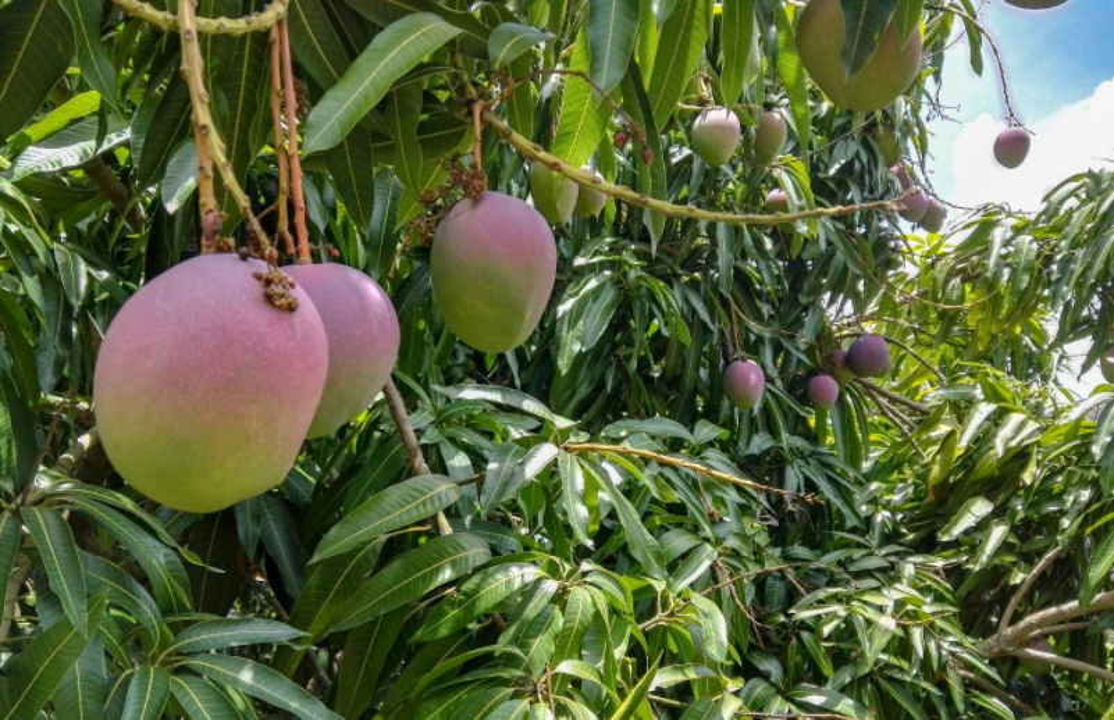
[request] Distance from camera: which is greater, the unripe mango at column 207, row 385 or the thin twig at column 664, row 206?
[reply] the thin twig
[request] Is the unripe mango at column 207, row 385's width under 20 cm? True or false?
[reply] true
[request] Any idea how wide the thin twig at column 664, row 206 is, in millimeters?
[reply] 7 mm
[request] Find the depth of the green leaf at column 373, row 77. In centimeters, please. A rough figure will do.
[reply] 84 cm
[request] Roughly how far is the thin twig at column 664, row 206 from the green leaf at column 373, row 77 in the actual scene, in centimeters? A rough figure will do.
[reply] 18 cm
